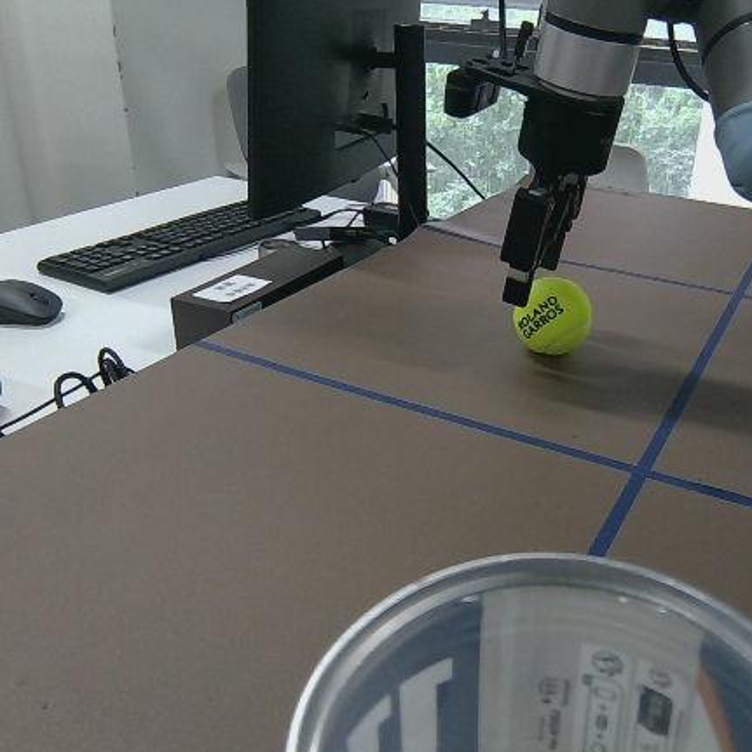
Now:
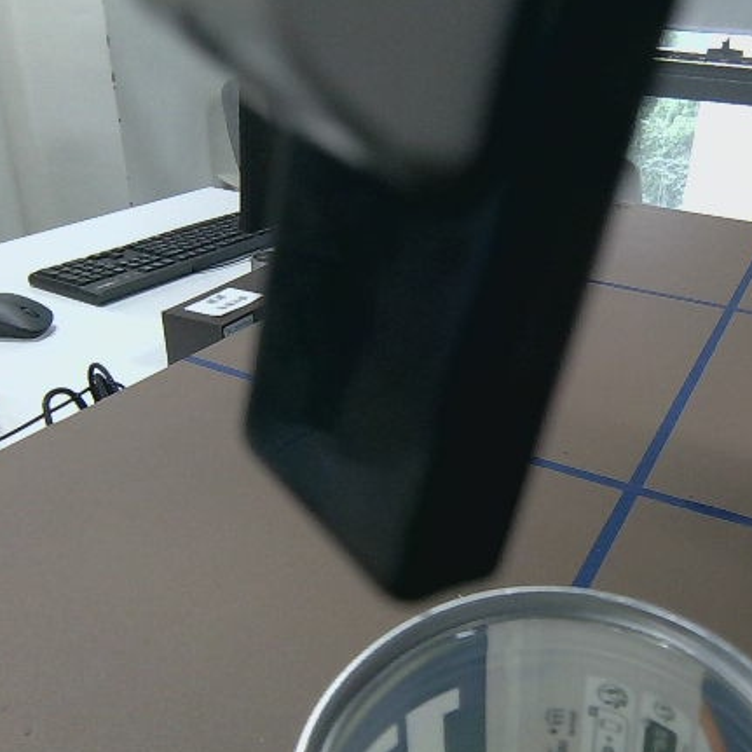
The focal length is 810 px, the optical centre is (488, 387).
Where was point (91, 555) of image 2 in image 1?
[105, 535]
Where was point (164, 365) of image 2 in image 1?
[174, 350]
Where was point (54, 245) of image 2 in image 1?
[63, 232]
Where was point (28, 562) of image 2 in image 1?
[43, 541]
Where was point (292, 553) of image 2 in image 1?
[303, 534]
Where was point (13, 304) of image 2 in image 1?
[22, 291]
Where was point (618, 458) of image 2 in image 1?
[627, 441]
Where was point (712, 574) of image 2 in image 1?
[720, 555]
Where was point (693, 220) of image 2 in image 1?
[699, 208]
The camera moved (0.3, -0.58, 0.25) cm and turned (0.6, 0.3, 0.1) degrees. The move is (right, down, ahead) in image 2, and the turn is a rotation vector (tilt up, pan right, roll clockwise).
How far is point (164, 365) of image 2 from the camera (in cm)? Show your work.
In image 1: (174, 350)
Lens distortion: small
Corrected for the turn = (174, 350) rotated by (-0.6, -0.3, -0.1) degrees = (169, 359)
Shift in y = 359 - 365 = -6 px, too small to triangulate
Depth by eye ≈ 90.7 cm
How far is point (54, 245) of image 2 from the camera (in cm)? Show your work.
In image 1: (63, 232)
Lens distortion: small
Corrected for the turn = (63, 232) rotated by (-0.6, -0.3, -0.1) degrees = (58, 241)
Shift in x = 58 - 54 = 4 px, too small to triangulate
Depth by eye ≈ 125.5 cm
